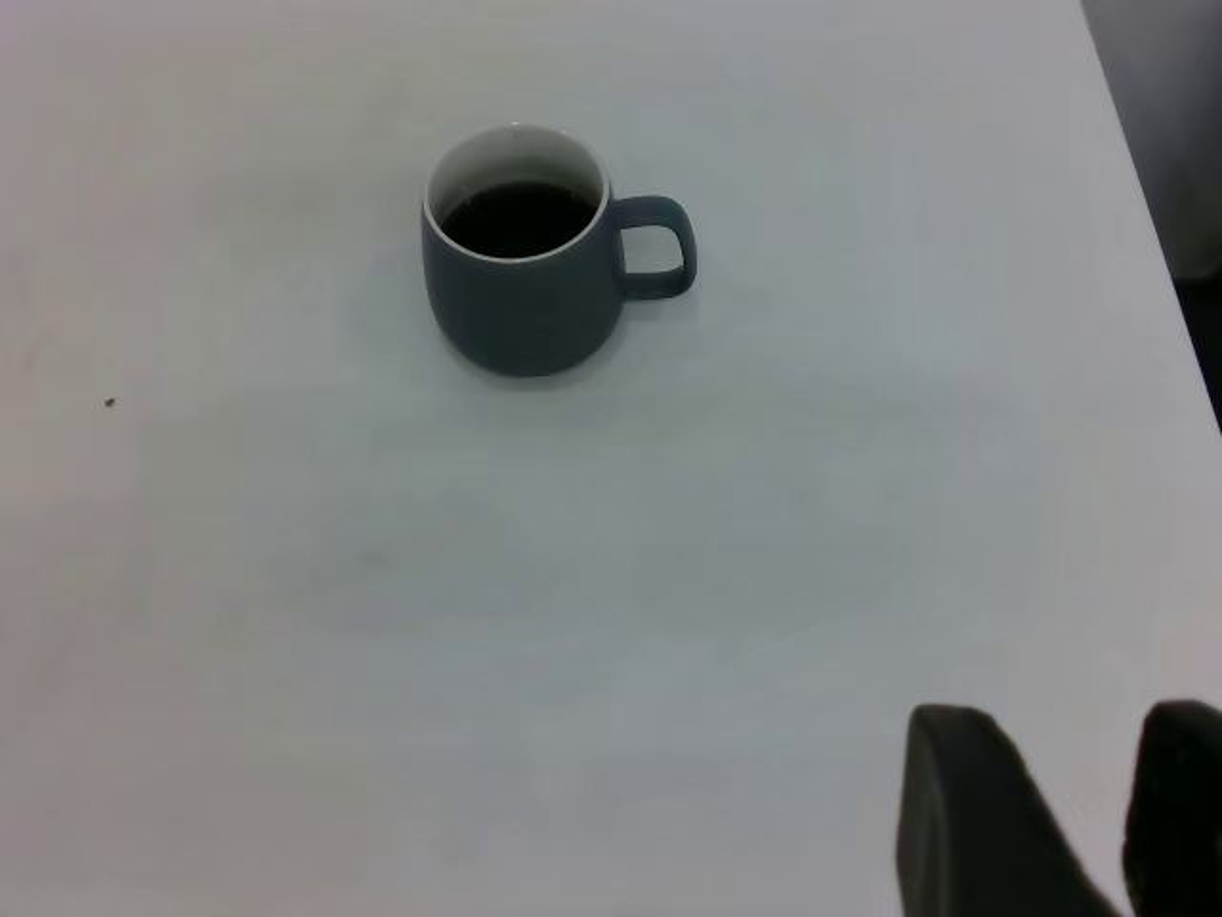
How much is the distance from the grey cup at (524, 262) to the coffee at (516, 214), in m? About 0.084 metres.
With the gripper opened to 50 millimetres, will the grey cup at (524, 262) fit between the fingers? No.
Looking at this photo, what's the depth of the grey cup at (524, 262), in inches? About 19.4 inches.
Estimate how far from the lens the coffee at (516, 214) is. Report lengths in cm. About 56.9 centimetres.
